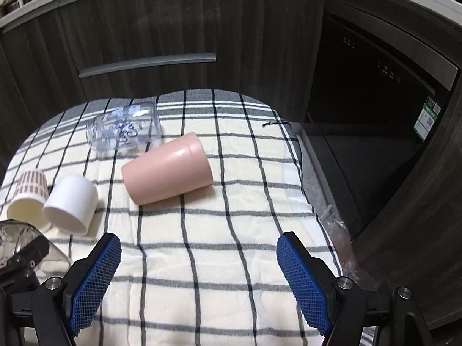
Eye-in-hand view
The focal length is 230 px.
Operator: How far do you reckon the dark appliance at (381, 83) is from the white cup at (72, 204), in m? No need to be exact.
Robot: I'd say 0.67 m.
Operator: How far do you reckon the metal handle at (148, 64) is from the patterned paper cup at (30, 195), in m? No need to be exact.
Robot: I'd say 0.74 m.
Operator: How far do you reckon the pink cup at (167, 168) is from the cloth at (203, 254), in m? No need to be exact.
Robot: I'd say 0.11 m.
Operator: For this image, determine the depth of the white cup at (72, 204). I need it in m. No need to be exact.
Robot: The white cup at (72, 204) sits about 0.25 m away.
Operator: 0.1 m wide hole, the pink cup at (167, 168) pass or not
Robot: Yes.
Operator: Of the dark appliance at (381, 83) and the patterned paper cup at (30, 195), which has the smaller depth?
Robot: That would be the patterned paper cup.
